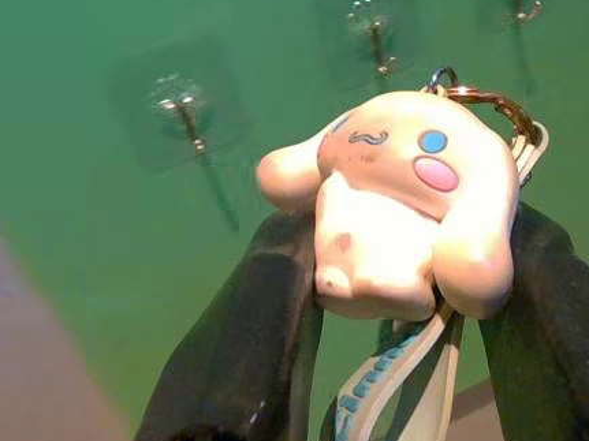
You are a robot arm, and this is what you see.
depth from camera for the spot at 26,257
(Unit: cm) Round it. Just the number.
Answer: 26
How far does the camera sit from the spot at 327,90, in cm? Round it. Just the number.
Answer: 27
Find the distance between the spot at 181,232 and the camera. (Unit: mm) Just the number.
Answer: 283
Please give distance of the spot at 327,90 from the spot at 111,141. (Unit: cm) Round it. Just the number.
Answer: 10
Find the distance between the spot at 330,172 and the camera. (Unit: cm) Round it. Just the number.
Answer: 9
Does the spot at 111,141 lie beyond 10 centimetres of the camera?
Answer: Yep
